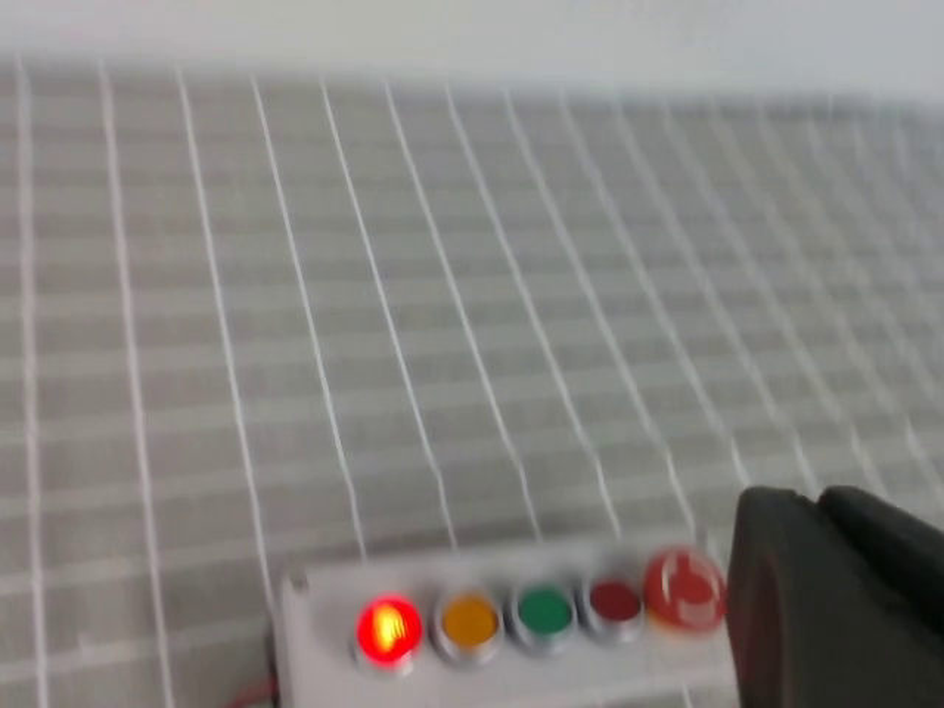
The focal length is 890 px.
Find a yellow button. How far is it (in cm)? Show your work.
Pixel: (469, 618)
Edges: (445, 636), (492, 605)
Size in pixels = sqrt((492 - 445)^2 + (636 - 605)^2) = 56 px
Physical size ≈ 2.3 cm
Depth = focal length * physical size / size in pixels = 890 * 2.3 / 56 = 36.6 cm
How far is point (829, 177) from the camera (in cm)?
72.9
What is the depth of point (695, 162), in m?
0.697
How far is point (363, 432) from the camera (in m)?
0.482
